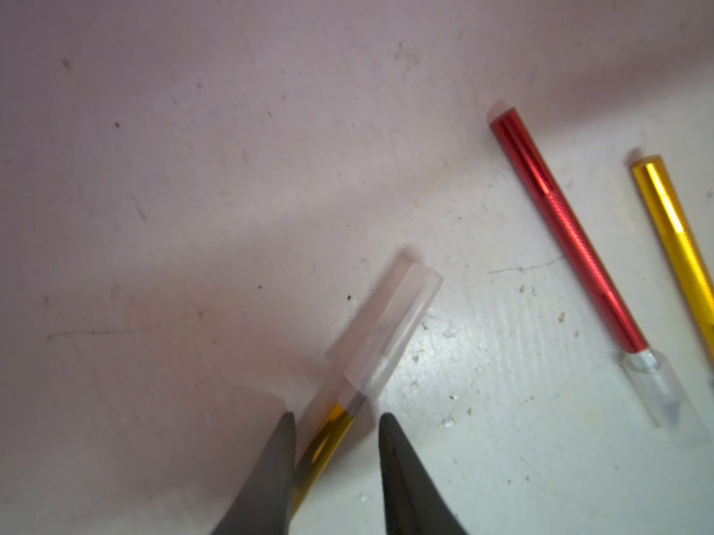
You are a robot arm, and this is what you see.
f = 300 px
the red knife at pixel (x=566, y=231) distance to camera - 0.105 metres
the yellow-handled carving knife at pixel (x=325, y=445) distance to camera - 0.097 metres
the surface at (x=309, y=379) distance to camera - 0.095 metres
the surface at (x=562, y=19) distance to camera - 0.100 metres
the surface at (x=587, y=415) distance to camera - 0.123 metres
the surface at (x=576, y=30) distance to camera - 0.102 metres
